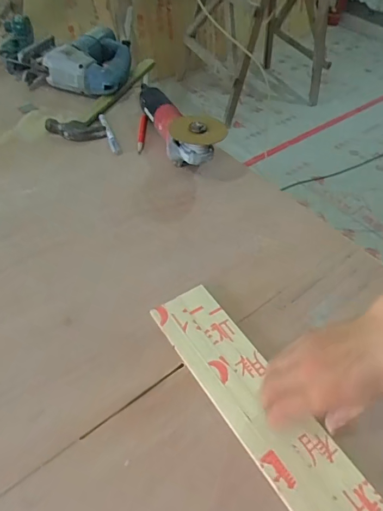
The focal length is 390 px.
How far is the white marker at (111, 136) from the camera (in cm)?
75.3
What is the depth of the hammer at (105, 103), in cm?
83.2
